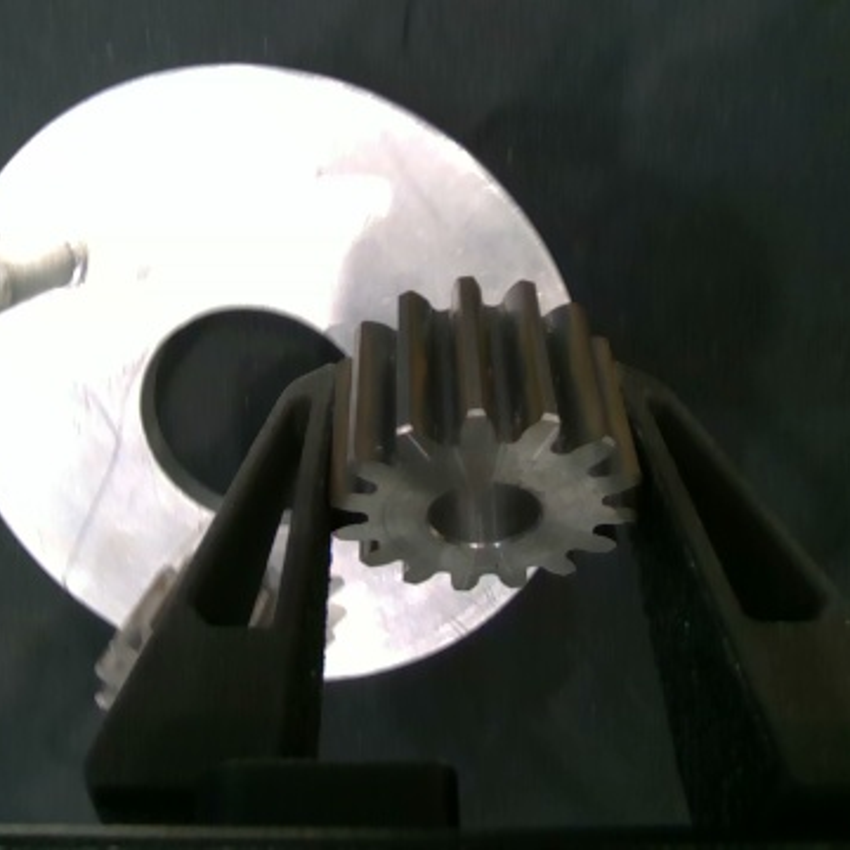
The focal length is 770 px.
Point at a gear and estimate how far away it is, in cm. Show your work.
Pixel: (487, 471)
Edge pixels: (336, 434), (629, 434)
Size in pixels = 629 - 336 = 293 px
Real size ≈ 3.7 cm
Depth = focal length × real size / size in pixels = 770 × 3.7 / 293 = 9.7 cm
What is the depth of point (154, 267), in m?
0.154
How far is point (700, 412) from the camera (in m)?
0.159
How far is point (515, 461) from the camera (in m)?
0.095
